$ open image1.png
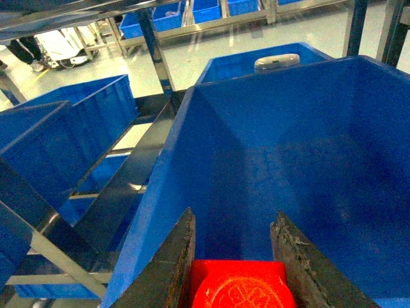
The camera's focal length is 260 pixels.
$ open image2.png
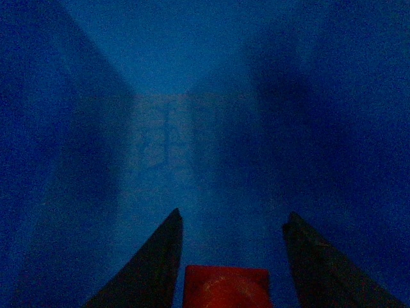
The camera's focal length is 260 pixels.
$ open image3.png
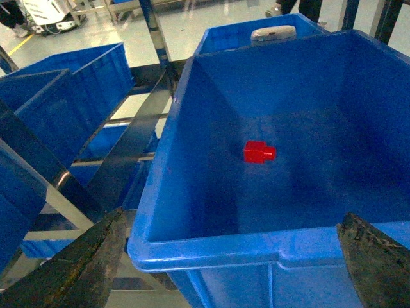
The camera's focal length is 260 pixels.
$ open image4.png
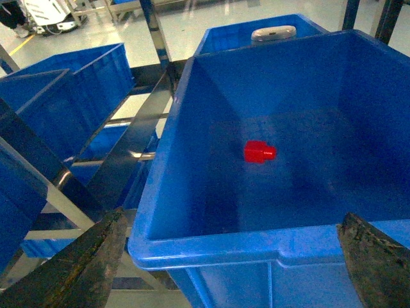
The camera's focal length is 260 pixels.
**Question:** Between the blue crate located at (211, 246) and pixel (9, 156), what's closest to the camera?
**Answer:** the blue crate located at (211, 246)

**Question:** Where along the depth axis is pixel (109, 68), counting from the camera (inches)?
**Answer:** approx. 34.1 in

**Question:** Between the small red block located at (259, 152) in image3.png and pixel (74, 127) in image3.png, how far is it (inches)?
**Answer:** approx. 18.5 in

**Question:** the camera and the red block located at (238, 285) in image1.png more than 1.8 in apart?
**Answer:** yes

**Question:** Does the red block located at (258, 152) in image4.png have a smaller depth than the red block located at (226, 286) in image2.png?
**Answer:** no

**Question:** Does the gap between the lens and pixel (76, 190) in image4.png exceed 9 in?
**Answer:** yes

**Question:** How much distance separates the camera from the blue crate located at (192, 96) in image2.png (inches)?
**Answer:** approx. 14.1 in

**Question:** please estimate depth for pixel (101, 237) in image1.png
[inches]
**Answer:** approx. 18.2 in

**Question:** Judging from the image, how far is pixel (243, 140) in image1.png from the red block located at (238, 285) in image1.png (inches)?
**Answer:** approx. 21.3 in

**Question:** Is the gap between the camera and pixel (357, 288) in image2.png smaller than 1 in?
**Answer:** no

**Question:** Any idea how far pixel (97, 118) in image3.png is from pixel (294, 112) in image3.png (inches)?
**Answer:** approx. 22.4 in

